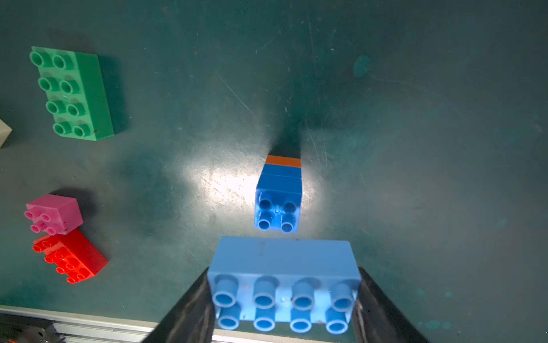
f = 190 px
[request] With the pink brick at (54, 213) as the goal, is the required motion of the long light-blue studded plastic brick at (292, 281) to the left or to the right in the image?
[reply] Left
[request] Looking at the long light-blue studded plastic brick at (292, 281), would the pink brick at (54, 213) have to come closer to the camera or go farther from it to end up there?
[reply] Closer
